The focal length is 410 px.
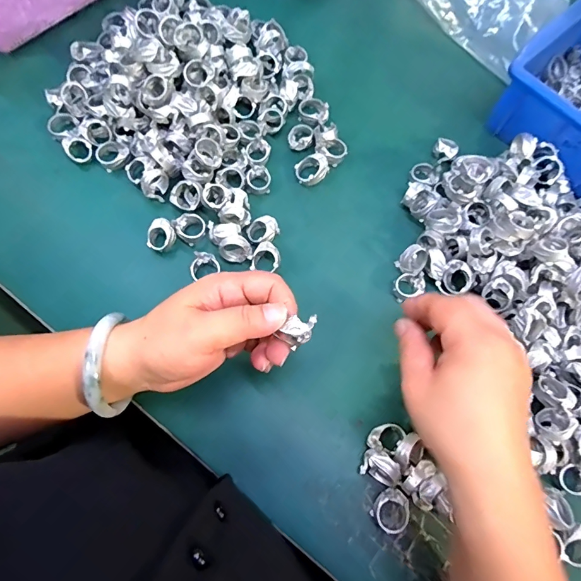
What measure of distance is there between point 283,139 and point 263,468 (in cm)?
30.7

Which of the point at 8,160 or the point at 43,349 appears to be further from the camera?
the point at 8,160

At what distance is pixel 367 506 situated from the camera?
0.302 meters

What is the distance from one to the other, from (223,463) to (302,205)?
0.237 meters

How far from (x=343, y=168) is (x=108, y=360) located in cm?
28.0

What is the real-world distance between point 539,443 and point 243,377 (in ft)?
0.751

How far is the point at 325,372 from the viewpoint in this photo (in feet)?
1.113

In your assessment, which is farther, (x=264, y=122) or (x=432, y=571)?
(x=264, y=122)

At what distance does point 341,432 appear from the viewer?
1.053 feet

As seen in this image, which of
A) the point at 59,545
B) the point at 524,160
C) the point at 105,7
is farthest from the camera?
the point at 105,7

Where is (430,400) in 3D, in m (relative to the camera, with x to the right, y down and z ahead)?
(0.078, 0.061, 0.226)

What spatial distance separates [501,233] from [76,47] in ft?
1.421

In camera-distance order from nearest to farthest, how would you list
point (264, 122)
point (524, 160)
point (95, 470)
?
point (95, 470), point (524, 160), point (264, 122)

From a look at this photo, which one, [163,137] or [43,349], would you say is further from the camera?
[163,137]

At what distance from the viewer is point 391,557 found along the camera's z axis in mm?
290

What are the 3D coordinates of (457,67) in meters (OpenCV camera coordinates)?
(0.193, -0.258, 0.477)

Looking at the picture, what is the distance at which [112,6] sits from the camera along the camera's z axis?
0.454 metres

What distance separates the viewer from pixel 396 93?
1.498ft

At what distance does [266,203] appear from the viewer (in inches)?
15.18

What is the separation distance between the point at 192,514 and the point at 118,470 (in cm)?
6.5

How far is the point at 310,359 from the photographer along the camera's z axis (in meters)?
0.344

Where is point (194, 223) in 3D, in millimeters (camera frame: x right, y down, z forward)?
(-88, -61, 373)

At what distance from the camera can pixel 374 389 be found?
328 mm
